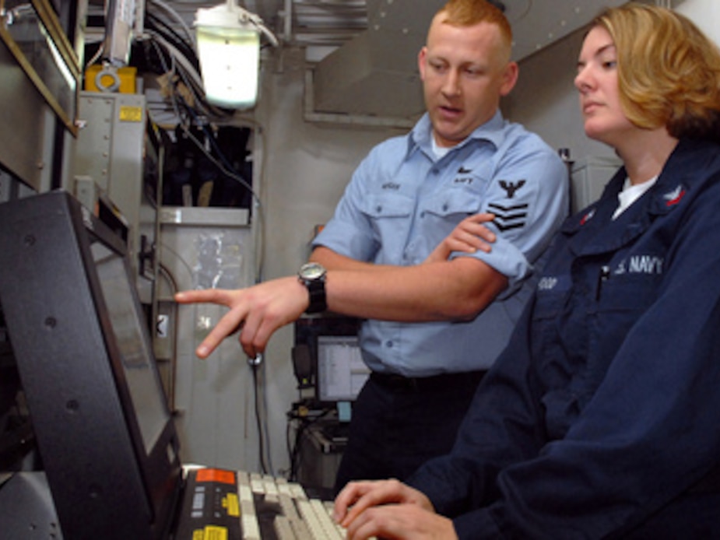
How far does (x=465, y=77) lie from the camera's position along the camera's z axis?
4.78 feet

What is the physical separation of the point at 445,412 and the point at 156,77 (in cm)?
302

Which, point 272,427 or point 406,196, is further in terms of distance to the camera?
point 272,427

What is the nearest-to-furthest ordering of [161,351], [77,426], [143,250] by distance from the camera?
[77,426] < [143,250] < [161,351]

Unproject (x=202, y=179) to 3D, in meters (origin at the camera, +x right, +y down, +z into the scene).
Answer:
(-0.93, -0.53, 3.71)

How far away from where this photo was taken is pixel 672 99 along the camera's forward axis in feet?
3.34

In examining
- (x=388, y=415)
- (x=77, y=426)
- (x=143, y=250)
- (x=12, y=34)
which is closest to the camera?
(x=77, y=426)

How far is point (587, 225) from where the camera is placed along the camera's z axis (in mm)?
1142

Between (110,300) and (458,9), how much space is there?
1.11 meters

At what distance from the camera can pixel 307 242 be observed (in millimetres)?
3821

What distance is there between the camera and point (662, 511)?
81 cm

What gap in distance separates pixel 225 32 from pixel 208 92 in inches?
18.5

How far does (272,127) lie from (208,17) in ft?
4.30

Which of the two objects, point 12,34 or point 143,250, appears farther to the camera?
point 143,250

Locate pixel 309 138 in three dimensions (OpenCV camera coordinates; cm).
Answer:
(-32, -83, 395)

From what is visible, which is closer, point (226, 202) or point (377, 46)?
point (377, 46)

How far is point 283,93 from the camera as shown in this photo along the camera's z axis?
3.95m

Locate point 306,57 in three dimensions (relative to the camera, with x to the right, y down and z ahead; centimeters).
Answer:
(-34, -133, 392)

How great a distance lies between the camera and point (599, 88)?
1.10 m

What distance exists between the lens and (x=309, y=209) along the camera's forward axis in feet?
12.8

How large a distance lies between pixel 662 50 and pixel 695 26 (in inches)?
4.6

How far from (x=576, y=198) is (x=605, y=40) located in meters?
0.77

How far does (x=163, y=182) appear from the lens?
3.62 meters
